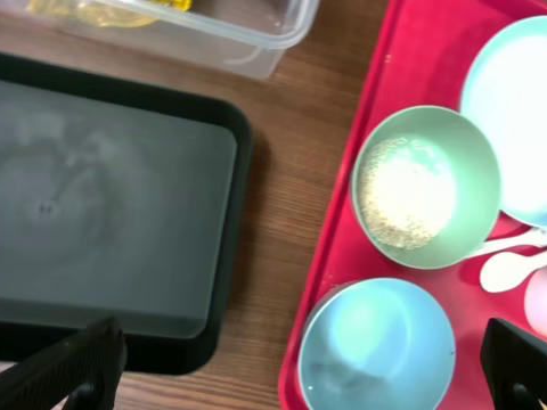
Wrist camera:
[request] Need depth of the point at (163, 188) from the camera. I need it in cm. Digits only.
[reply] 28.5
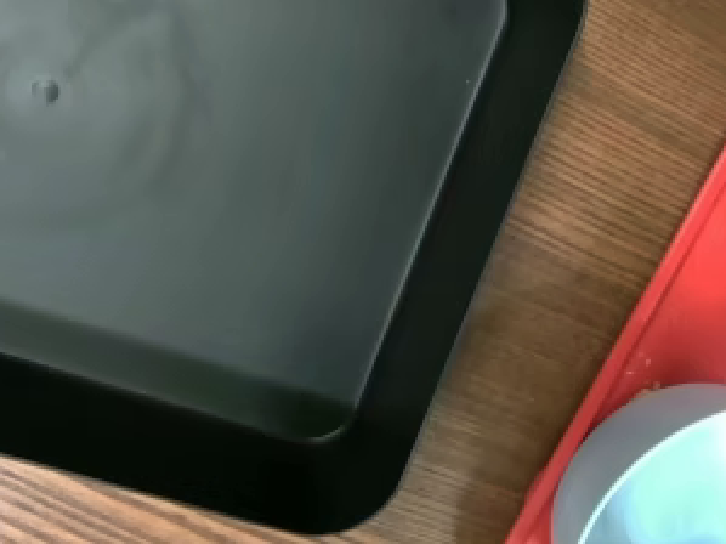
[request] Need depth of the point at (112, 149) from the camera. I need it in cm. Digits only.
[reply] 23.9
